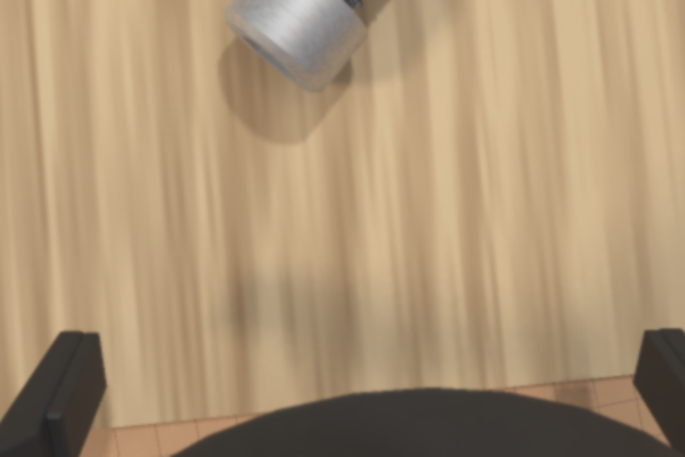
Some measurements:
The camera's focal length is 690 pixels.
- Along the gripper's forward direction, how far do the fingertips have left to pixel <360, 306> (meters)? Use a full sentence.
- The forward offset of pixel <360, 306> from the gripper's fingertips along the approach axis is 0.024 m.
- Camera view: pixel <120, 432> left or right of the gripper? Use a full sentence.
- For alignment with pixel <120, 432>, the direction of travel is left.
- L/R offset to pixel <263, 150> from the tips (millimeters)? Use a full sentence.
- To line the gripper up with pixel <263, 150>, it needs to move 21 mm left.
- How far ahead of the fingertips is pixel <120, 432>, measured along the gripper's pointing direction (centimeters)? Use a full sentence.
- Depth-wise, along the approach, pixel <120, 432> lies in front of the fingers by 1.5 cm.
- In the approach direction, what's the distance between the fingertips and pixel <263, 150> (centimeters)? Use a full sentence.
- Along the gripper's pointing direction, pixel <263, 150> lies ahead of the fingertips by 3.8 cm.
